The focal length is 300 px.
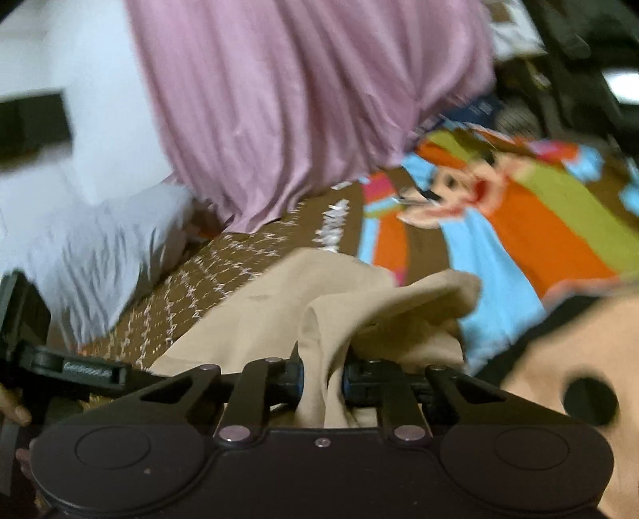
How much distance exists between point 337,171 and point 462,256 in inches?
35.97

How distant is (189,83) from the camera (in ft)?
3.434

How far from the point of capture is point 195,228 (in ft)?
4.351

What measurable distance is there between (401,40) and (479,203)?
38.77 inches

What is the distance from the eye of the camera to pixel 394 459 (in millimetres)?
47

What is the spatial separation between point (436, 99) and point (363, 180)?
0.572 meters

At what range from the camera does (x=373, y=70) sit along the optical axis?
1.037m

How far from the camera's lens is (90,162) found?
4.540 ft

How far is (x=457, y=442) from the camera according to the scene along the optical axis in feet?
0.162

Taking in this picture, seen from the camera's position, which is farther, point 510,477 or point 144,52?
point 144,52

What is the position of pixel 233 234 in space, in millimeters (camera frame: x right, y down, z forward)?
(-320, -144, 1013)

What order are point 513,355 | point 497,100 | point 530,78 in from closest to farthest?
point 513,355, point 530,78, point 497,100

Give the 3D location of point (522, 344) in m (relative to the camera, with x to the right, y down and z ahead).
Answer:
(0.159, 0.056, 0.196)

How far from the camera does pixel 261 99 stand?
97.9 centimetres

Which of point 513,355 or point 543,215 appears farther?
point 543,215

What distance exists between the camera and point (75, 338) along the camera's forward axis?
67.2cm

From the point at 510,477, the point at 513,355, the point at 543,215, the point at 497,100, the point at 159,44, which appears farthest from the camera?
the point at 159,44

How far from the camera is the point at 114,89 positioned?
1149mm

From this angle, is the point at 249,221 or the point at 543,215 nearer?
the point at 543,215

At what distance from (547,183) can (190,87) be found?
1380mm

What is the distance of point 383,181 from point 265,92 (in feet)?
1.925

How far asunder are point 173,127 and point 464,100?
4.433 feet

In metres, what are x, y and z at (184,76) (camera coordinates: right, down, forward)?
(-0.643, -0.913, 1.033)
